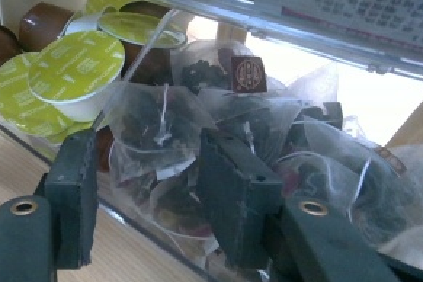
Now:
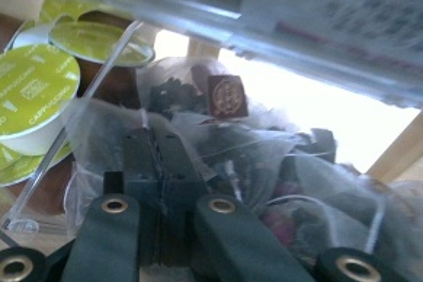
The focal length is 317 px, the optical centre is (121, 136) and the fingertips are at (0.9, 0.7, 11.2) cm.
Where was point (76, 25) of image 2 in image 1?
[119, 15]
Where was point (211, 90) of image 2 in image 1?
[234, 69]
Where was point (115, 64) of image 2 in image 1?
[153, 46]
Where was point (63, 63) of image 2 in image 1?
[110, 45]
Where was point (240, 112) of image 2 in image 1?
[259, 88]
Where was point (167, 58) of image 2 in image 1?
[198, 42]
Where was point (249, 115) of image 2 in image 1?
[267, 90]
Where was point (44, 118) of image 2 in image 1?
[96, 87]
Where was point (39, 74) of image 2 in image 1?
[91, 54]
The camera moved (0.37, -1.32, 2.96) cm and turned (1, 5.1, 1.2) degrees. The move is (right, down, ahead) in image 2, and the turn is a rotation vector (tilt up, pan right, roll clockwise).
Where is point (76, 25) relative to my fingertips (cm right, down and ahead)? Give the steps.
In image 1: (119, 15)
Lens distortion: small, but there's too little parallax to triangulate reliably
Depth ≈ 16.4 cm
Right of the camera = (x − centre x) × depth ÷ focal length = (76 − 121) × 16.4 ÷ 317 = -2.3 cm
Down from the camera = (y − centre y) × depth ÷ focal length = (25 − 136) × 16.4 ÷ 317 = -5.7 cm
From the fingertips = (right, down, depth) − fingertips = (-2.3, -5.7, 16.4) − (0.9, 0.7, 11.2) = (-3.2, -6.4, 5.2) cm
Between the fingers? no
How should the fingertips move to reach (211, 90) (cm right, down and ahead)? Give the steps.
In image 1: (234, 69)
Lens distortion: small
Corrected for the turn = (234, 69) rotated by (-1, -5.1, -1.2) degrees = (201, 74)
Shift in y = 74 − 90 = -16 px
Pixels from centre = 74 − 136 = -62 px
Depth = (focal length × move down − pixels from centre × move ahead) ÷ shift = (317 × (-1.32) − (-62) × 2.96) ÷ (-16) = (-418.44 − (-183.52)) ÷ (-16) = -234.92 ÷ (-16) = 14.7 cm
Right of the camera = (x − centre x) × depth ÷ focal length = (211 − 121) × 14.7 ÷ 317 = 4.2 cm
Down from the camera = (y − centre y) × depth ÷ focal length = (90 − 136) × 14.7 ÷ 317 = -2.1 cm
From the fingertips = (right, down, depth) − fingertips = (4.2, -2.1, 14.7) − (0.9, 0.7, 11.2) = (3.3, -2.8, 3.5) cm
Between the fingers? no
